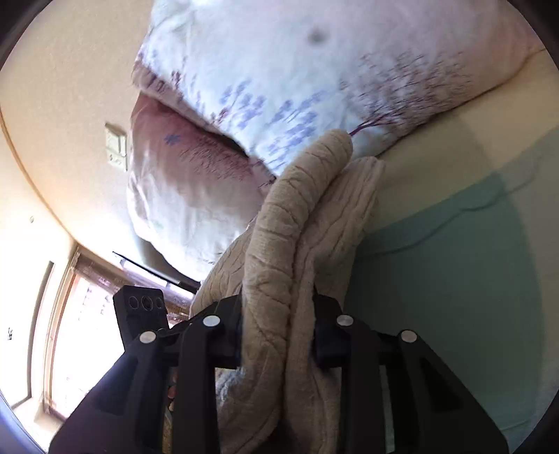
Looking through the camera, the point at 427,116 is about 5.5 inches away.
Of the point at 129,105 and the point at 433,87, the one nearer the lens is the point at 433,87.
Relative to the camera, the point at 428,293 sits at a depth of 4.4 inches.
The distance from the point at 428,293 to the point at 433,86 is 6.2 inches.
